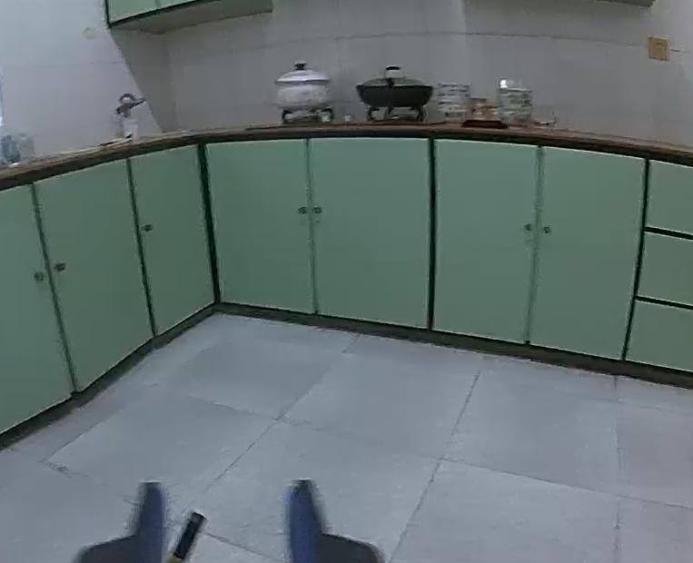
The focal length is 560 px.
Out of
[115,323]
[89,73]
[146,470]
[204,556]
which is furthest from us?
[89,73]

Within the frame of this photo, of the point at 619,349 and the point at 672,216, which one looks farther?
the point at 619,349

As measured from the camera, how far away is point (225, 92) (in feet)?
8.86

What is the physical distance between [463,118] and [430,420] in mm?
1061

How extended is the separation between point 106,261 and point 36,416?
22.44 inches

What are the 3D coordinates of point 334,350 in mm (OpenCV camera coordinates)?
(-42, 253, 2037)

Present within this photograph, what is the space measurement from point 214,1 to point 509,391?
74.83 inches

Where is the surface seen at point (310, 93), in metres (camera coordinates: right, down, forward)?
(-0.122, -0.770, 2.195)

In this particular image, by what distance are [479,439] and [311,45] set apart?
189.4 centimetres

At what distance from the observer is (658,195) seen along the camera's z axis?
160.3cm

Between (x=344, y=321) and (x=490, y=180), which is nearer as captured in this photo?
(x=490, y=180)

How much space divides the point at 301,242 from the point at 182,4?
1171 millimetres

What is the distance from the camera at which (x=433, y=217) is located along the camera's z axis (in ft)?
6.39

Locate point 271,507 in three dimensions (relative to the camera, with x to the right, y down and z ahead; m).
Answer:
(-0.164, 0.524, 1.220)

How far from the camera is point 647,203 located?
1.63 metres

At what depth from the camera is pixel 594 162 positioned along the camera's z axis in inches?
65.51

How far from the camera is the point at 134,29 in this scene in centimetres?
244.9

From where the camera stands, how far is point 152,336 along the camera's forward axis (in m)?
2.00

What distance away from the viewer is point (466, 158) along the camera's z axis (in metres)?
1.84

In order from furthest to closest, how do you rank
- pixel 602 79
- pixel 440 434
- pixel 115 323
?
pixel 602 79, pixel 115 323, pixel 440 434

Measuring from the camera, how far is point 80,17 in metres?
2.14

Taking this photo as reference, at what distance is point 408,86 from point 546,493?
1484 mm

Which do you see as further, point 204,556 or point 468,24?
point 468,24
